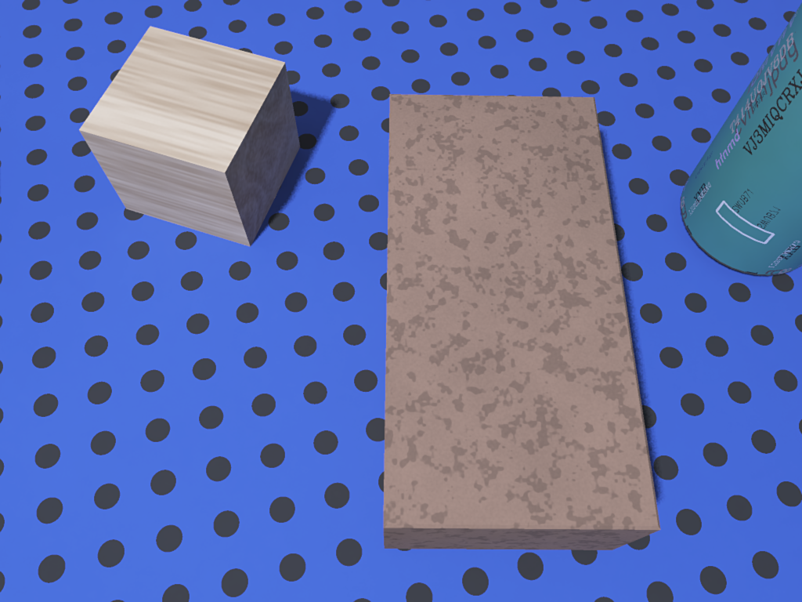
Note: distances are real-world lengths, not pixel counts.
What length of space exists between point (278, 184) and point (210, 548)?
135 mm

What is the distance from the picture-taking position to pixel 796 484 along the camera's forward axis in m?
0.23

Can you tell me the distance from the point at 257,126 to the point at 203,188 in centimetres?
2.8

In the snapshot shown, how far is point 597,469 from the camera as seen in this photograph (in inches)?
7.25

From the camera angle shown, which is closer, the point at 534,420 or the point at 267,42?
the point at 534,420

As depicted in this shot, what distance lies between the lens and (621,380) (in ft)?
0.64

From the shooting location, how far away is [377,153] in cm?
28.4

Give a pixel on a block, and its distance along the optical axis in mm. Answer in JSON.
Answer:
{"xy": [196, 134], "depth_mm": 229}

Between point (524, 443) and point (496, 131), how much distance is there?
0.10m

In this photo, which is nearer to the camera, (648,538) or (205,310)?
(648,538)

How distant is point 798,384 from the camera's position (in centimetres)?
24.3

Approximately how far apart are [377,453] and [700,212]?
0.14m

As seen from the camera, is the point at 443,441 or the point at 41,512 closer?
the point at 443,441

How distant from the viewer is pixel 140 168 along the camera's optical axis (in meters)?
0.24

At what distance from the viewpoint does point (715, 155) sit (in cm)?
24.1

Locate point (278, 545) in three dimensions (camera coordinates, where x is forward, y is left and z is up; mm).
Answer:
(217, 38, -76)

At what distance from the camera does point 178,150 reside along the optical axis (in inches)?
8.89

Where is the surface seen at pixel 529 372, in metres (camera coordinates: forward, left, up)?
(0.196, -0.036, -0.020)
